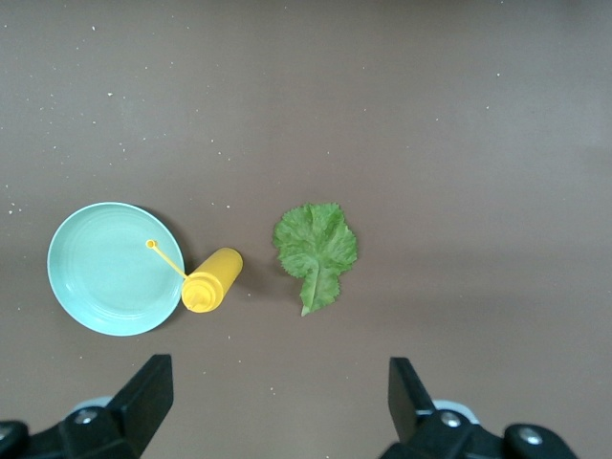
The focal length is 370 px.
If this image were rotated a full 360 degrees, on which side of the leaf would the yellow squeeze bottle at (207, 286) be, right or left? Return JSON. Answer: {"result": "left"}
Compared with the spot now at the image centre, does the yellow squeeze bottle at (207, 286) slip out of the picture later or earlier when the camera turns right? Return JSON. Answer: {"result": "earlier"}
